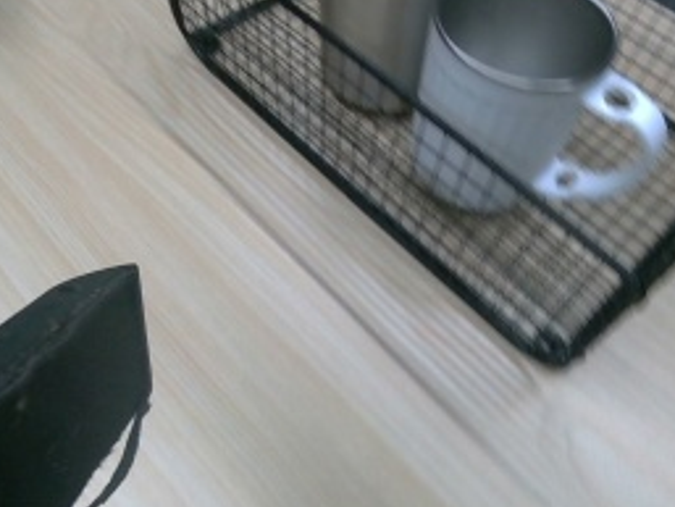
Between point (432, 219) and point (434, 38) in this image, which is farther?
point (432, 219)

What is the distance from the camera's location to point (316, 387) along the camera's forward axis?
279 mm

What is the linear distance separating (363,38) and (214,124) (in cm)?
11.2

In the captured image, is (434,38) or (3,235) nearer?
(434,38)

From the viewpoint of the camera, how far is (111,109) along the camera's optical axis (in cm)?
36.9

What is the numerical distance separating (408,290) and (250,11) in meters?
0.244

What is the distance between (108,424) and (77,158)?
1.012 ft

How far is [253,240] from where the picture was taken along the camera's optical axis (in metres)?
0.321

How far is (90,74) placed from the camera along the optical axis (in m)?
0.385

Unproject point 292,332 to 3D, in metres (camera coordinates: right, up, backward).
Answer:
(-0.022, -0.040, -0.293)

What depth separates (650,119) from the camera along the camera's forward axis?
25.2 cm

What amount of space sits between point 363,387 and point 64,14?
1.126ft

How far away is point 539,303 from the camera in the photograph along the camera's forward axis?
0.301 metres

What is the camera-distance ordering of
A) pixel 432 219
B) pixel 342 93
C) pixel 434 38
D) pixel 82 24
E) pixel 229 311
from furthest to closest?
pixel 82 24, pixel 342 93, pixel 432 219, pixel 229 311, pixel 434 38

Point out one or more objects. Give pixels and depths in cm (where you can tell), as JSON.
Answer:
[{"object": "steel mug", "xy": [518, 88], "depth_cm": 23.6}, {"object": "wire basket", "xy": [552, 334]}]

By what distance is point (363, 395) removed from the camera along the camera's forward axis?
27.7cm

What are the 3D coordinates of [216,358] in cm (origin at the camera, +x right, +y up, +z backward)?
(-5.9, -5.2, -28.6)

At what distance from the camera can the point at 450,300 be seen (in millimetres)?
303
